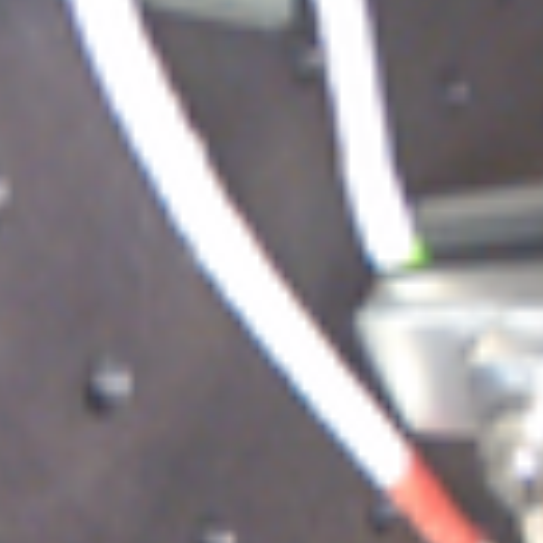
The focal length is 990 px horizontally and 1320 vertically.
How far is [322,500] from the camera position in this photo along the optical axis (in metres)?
0.141

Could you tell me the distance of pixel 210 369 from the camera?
12.8cm

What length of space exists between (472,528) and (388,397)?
2.5cm

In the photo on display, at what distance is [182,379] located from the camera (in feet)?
0.410

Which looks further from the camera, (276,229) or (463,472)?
(463,472)

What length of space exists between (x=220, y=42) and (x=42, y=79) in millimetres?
27

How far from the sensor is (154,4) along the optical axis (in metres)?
0.122

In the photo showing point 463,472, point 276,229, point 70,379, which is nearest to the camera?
point 70,379

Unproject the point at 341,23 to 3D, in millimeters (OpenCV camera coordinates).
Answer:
(9, -24, 125)

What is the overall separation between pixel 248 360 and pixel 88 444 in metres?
0.026

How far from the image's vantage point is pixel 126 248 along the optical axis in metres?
0.119

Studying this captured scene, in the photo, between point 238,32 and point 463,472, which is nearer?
point 238,32

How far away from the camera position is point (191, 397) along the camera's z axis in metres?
0.126

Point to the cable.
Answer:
[220, 238]

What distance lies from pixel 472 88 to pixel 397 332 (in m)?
0.052

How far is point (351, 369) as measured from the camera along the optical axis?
0.476 ft

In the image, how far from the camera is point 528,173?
0.576 ft

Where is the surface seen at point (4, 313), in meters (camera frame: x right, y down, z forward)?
(-0.030, 0.004, 0.109)
